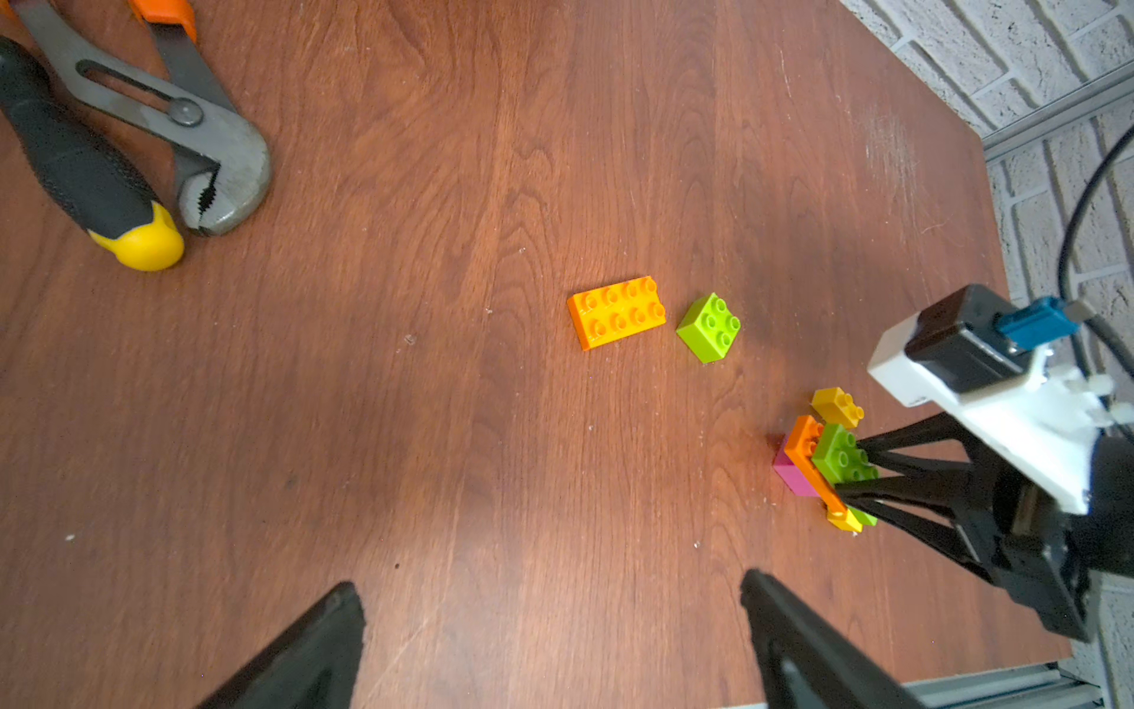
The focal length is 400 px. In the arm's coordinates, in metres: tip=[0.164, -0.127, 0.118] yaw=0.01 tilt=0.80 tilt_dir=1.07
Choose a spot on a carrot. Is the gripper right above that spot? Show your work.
Carrot: pixel (821, 461)
Going straight down, the gripper lands at: (453, 520)
Error right in the picture ≈ 0.245 m
Error up in the picture ≈ 0.025 m
Picture right, in the arm's axes = (cos(yaw), sin(yaw)) = (cos(0.01), sin(0.01)) = (1.000, 0.010)
Picture up, in the arm's axes = (-sin(yaw), cos(yaw)) = (-0.010, 1.000)
Move = error right × picture right + error up × picture up = 0.245 × (1.000, 0.010) + 0.025 × (-0.010, 1.000) = (0.245, 0.027) m
New position = tip + move = (0.164, -0.127) + (0.245, 0.027) = (0.409, -0.100) m
Length of the move = √(0.245² + 0.027²) = 0.246 m
Lined up (within 0.02 m)? 0.246 ≥ 0.02, so no
